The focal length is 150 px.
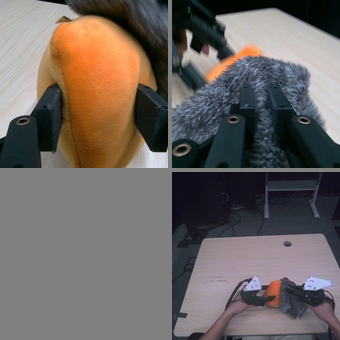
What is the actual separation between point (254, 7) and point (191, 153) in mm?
859

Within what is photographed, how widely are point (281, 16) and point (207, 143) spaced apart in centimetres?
64.0

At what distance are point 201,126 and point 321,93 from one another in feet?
0.910

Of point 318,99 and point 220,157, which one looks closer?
point 220,157

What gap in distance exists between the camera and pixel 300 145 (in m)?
0.060

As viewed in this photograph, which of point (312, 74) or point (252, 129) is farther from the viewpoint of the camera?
point (312, 74)

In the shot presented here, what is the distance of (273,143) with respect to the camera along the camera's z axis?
0.078m

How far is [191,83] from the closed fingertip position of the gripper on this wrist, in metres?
0.072

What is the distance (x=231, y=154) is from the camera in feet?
0.162

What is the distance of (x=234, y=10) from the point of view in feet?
2.352

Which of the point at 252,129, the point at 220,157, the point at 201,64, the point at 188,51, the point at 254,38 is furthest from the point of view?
the point at 254,38

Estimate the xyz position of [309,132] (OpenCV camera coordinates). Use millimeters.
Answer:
(21, 20, 63)

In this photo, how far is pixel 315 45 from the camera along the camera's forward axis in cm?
45.8

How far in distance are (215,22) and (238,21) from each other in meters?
0.370

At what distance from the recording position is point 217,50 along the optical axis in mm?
192

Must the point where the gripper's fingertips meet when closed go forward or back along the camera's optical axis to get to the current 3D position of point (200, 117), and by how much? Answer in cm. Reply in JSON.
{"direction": "back", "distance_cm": 2.9}

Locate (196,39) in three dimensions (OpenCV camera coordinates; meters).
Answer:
(-0.085, -0.063, 0.210)

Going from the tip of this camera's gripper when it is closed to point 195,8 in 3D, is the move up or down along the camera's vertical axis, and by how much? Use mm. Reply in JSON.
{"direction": "up", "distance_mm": 103}

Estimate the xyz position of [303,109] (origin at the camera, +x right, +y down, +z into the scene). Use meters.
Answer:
(0.031, 0.017, 0.103)

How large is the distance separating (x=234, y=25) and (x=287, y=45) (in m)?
0.191

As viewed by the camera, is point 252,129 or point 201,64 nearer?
point 252,129

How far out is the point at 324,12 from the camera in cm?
146.7

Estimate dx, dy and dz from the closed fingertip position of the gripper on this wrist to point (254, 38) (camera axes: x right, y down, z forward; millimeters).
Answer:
(-6, -139, 335)

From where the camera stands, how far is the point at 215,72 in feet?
0.570

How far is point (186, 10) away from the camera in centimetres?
17.5

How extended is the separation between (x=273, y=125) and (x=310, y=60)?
1.149ft

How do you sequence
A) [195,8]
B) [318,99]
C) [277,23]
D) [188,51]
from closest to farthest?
1. [195,8]
2. [318,99]
3. [188,51]
4. [277,23]
